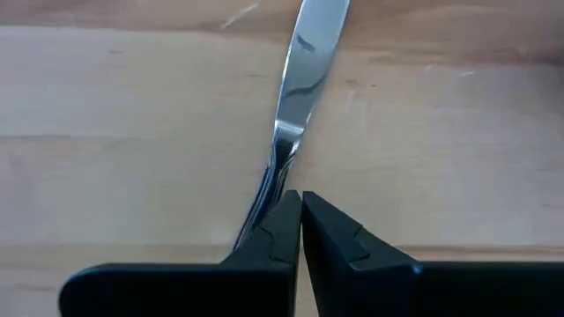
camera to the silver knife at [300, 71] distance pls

That's 13 cm.

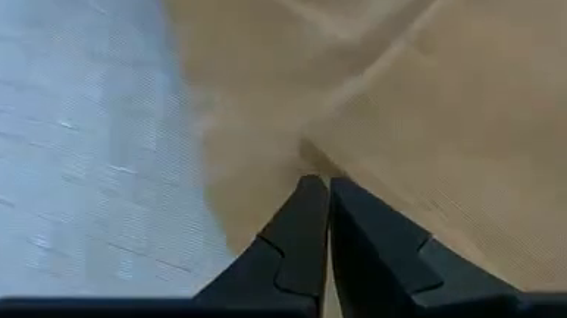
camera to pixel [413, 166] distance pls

That's 16 cm.

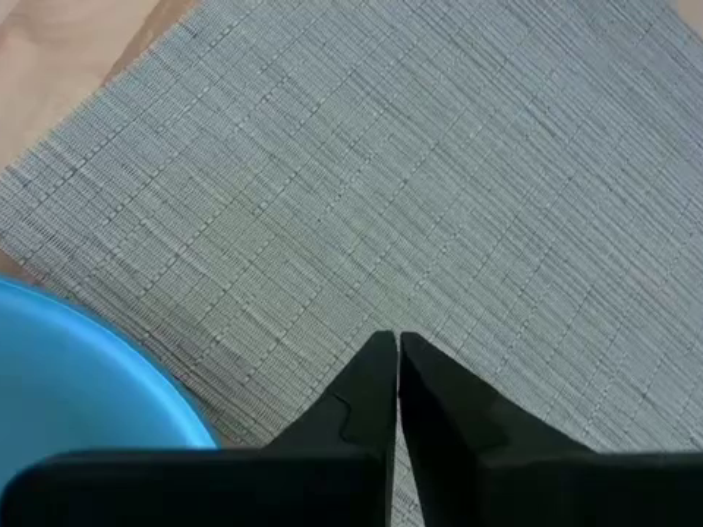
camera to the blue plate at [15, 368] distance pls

That's 17 cm.

